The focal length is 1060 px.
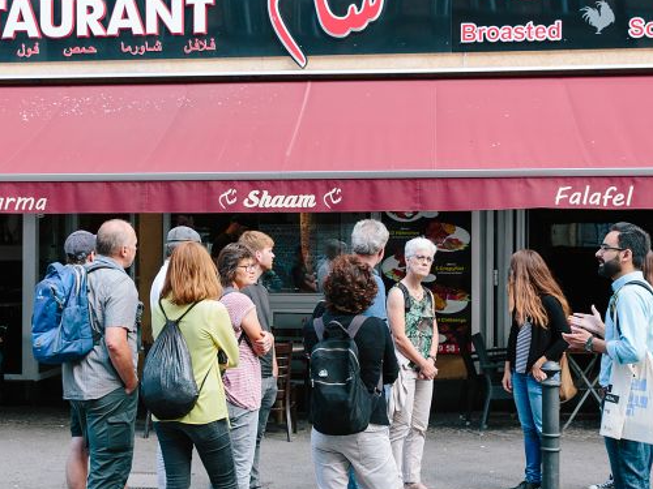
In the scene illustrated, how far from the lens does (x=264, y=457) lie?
834 centimetres

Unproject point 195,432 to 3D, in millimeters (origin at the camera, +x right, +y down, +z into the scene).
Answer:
(-644, 923, 5199)

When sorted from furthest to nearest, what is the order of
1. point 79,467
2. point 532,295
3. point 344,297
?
point 532,295 > point 79,467 > point 344,297

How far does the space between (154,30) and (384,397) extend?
637 centimetres

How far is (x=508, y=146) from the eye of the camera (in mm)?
8905

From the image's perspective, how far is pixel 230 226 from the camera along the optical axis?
11.1 m

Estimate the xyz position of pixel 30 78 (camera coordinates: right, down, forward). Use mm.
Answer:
(-2956, -1657, 10625)

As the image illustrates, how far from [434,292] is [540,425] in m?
3.80

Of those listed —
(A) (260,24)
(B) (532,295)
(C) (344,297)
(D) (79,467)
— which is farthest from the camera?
(A) (260,24)

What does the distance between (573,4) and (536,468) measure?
486 cm

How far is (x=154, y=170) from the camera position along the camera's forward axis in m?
8.76

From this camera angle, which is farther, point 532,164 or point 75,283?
point 532,164

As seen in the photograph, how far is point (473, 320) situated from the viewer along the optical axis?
1063 cm

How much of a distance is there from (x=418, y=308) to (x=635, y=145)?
3187mm

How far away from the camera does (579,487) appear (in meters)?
7.40

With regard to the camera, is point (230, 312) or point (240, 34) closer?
point (230, 312)

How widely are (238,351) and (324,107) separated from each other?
474cm

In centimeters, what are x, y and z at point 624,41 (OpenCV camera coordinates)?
(281, -192, 997)

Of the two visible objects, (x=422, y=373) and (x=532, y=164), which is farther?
(x=532, y=164)

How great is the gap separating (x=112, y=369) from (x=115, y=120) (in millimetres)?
4734

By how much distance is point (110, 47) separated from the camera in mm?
10529

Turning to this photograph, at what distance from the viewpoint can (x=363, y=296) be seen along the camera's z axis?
16.5 feet

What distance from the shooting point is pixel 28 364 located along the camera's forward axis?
11.2 meters
